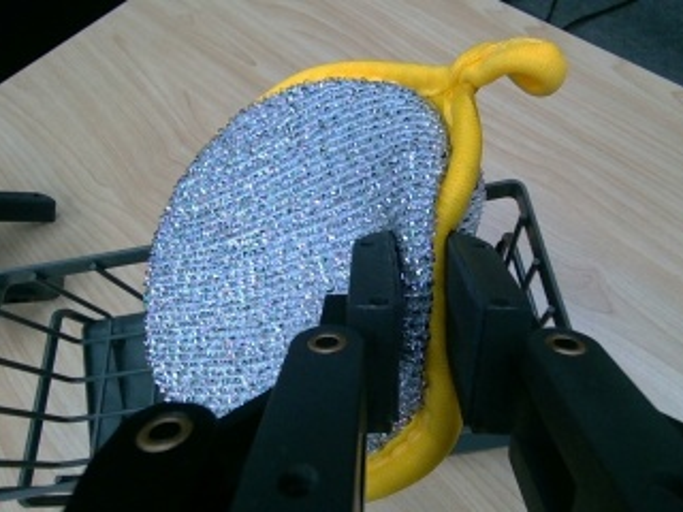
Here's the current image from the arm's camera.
Operator: Give me the depth of the spot at pixel (280, 39). Answer in inches. Roughly is fine. Digits only.
Robot: 16
Operator: Along the viewing direction, how far away is the spot at pixel (617, 109)? Answer in inches. Roughly is fine. Digits only.
Robot: 12
Operator: how far is the spot at pixel (617, 109) from the spot at pixel (643, 48) in real life
Answer in inches. Roughly is fine. Digits only.
Robot: 43
Operator: Find the depth of the spot at pixel (594, 67). Answer in inches. Roughly is fine. Digits only.
Robot: 13
Operator: Estimate the distance between the camera and the spot at pixel (82, 173). Answer in inches. Roughly is fine. Digits only.
Robot: 15
Operator: the spot at pixel (622, 359) vs the spot at pixel (613, 197), which is further away
Robot: spot at pixel (613, 197)
